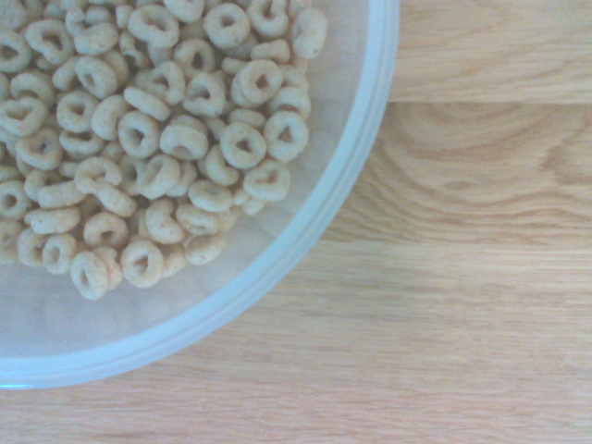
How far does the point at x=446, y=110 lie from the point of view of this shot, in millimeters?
Maybe 198 mm.
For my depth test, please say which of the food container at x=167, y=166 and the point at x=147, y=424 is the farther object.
the point at x=147, y=424
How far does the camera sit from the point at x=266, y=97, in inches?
Maybe 6.2 in.
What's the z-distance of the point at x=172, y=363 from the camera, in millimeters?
193 mm.
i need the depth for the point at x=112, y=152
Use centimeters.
Somewhere near 16.3 cm.
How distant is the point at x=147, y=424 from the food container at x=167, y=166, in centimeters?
The distance is about 9.3 cm.
